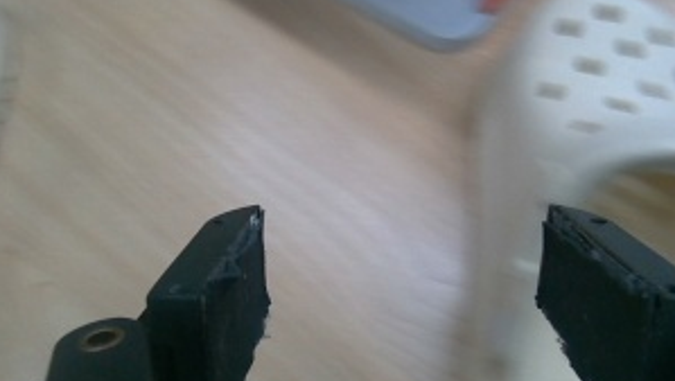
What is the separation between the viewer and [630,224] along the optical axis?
22.4cm

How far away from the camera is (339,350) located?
0.725 ft

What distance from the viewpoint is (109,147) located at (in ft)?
0.920

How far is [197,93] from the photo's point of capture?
0.952ft

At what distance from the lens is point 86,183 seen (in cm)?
27.2

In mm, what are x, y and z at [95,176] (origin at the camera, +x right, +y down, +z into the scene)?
(-131, -7, 273)

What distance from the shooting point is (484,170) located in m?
0.247

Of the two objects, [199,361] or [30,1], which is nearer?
[199,361]

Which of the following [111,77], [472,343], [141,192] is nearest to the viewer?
[472,343]

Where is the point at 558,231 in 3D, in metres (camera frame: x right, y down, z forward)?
(0.042, 0.008, 0.090)

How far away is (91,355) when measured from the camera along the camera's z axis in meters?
0.063

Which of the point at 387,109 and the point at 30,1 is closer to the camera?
the point at 387,109

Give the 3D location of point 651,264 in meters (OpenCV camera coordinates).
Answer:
(0.048, 0.011, 0.072)

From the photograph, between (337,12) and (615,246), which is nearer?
(615,246)

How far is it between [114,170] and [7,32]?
13.6 cm

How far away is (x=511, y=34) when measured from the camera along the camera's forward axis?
0.288 m

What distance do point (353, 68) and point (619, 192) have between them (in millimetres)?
156

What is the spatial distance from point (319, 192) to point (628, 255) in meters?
0.189

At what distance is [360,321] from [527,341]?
74 millimetres

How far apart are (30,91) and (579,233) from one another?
1.051ft

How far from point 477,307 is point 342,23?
0.186 metres

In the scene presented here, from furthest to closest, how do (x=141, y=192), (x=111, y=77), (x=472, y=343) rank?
(x=111, y=77) > (x=141, y=192) > (x=472, y=343)

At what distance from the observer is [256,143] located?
272 millimetres
